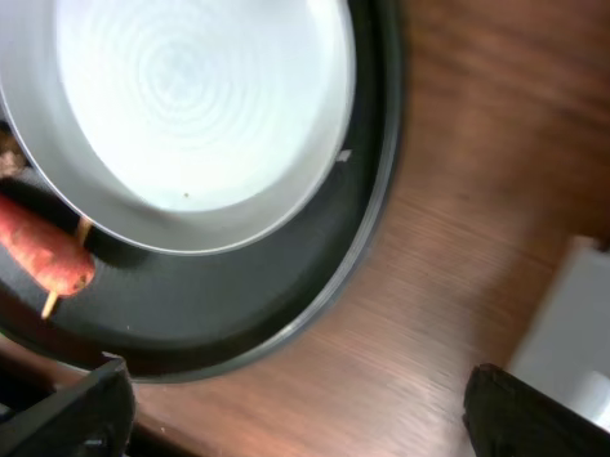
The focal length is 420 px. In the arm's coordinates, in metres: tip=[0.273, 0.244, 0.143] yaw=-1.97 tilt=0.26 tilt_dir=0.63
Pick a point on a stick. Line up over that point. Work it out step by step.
Stick: at (85, 224)
Spot straight below the gripper: (359, 226)
Error right in the image ~ -0.177 m
Error up in the image ~ -0.014 m
Image right, in the arm's axes = (cos(yaw), sin(yaw)) = (cos(-1.97), sin(-1.97)) = (-0.389, -0.921)
Image up, in the arm's axes = (-sin(yaw), cos(yaw)) = (0.921, -0.389)
Move = error right * image right + error up * image up = -0.177 * (-0.389, -0.921) + (-0.014) * (0.921, -0.389) = (0.056, 0.168) m
New position = tip + move = (0.273, 0.244) + (0.056, 0.168) = (0.329, 0.412) m
Length of the move = sqrt(0.056**2 + 0.168**2) = 0.177 m
Lined up before moving (within 0.02 m)? 0.177 >= 0.02, so no
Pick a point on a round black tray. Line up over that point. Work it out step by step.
Round black tray: at (188, 314)
Spot straight below the gripper: (359, 226)
Error right in the image ~ -0.112 m
Error up in the image ~ -0.073 m
Image right, in the arm's axes = (cos(yaw), sin(yaw)) = (cos(-1.97), sin(-1.97)) = (-0.389, -0.921)
Image up, in the arm's axes = (-sin(yaw), cos(yaw)) = (0.921, -0.389)
Move = error right * image right + error up * image up = -0.112 * (-0.389, -0.921) + (-0.073) * (0.921, -0.389) = (-0.024, 0.132) m
New position = tip + move = (0.273, 0.244) + (-0.024, 0.132) = (0.249, 0.376) m
Length of the move = sqrt((-0.024)**2 + 0.132**2) = 0.134 m
Lined up before moving (within 0.02 m)? 0.134 >= 0.02, so no
